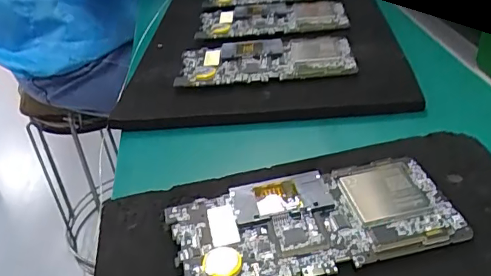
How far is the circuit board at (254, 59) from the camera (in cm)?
42.7
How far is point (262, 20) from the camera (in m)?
0.49
